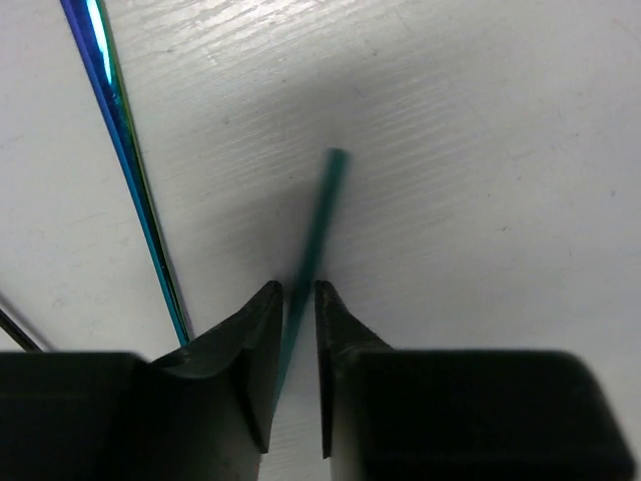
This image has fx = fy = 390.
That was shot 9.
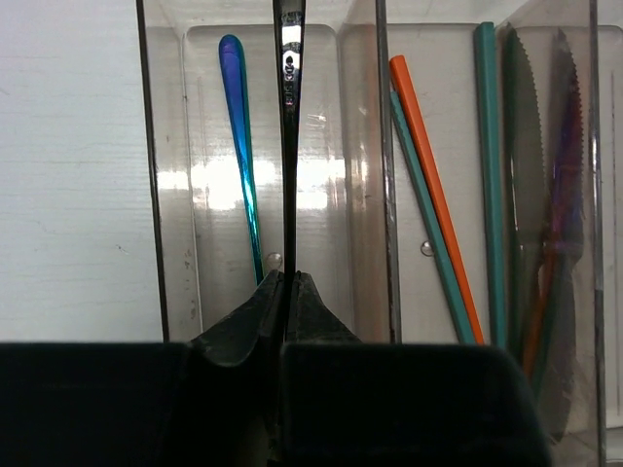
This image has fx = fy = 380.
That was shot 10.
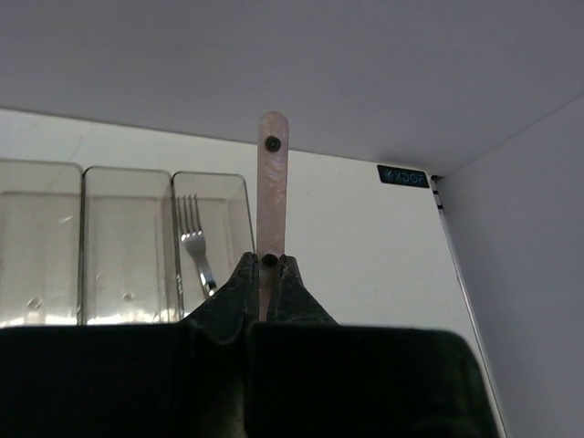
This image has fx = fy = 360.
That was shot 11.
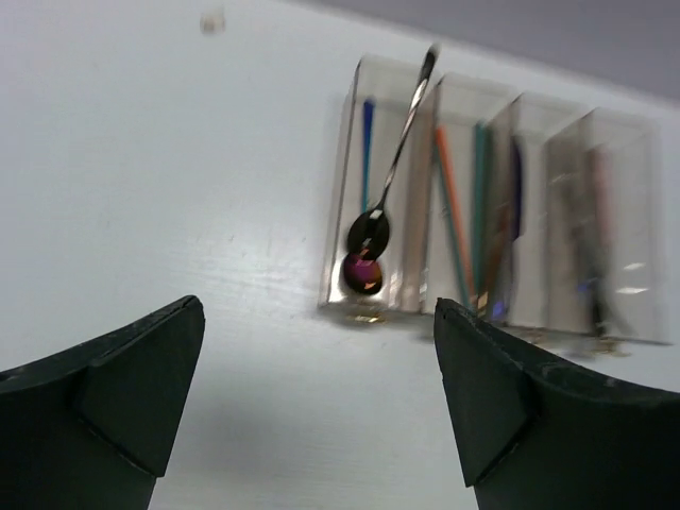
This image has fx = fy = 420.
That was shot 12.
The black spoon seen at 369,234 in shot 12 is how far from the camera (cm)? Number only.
39.2
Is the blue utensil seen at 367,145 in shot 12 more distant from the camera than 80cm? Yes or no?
No
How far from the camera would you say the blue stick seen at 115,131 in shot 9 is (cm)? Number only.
12.3
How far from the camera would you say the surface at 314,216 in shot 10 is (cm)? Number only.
18.8
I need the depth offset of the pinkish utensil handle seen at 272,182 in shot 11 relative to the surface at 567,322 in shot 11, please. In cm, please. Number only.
-36.5
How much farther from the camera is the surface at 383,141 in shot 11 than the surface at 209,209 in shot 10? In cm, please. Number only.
35.4
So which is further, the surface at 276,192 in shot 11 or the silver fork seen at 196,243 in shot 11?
silver fork seen at 196,243 in shot 11
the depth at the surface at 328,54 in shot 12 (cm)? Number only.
45.1
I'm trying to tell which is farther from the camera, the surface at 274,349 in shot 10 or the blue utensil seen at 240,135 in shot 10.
blue utensil seen at 240,135 in shot 10
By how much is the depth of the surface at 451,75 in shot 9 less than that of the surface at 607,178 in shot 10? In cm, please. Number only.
8.5
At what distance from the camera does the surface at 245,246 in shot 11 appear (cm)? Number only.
42.5
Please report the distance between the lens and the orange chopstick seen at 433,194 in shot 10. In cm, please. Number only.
19.1
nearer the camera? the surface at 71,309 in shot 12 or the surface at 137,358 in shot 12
surface at 137,358 in shot 12
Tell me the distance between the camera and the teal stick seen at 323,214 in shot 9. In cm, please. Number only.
13.8
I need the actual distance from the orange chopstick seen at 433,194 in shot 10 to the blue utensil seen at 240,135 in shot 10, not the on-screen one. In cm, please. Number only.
9.9
